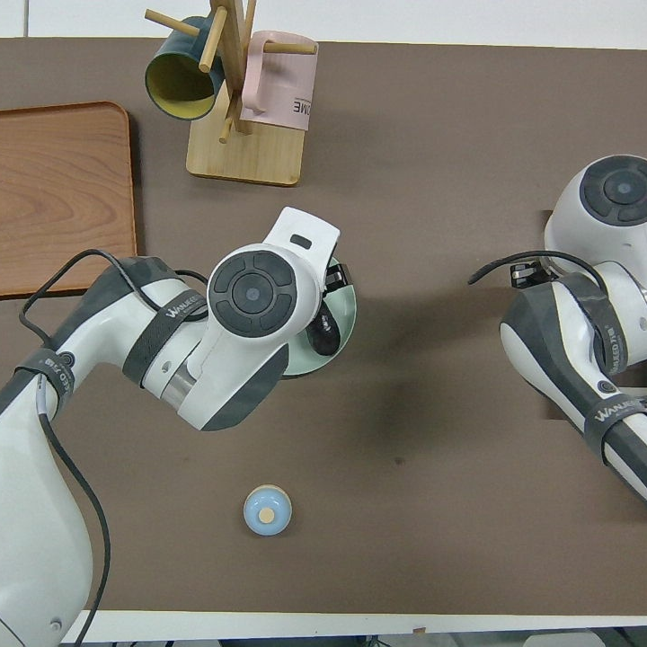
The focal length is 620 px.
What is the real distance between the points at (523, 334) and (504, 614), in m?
0.475
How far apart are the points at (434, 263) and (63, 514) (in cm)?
61.5
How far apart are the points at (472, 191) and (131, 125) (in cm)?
49.3
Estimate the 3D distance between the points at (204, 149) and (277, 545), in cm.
55.4
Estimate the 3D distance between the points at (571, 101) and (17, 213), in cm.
79.8
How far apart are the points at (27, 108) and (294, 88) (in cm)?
42.4
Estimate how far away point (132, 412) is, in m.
0.842
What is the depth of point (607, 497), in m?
0.836
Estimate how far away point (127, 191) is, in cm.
85.6
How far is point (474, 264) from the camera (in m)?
0.860
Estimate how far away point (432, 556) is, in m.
0.821
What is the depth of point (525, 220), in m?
0.872
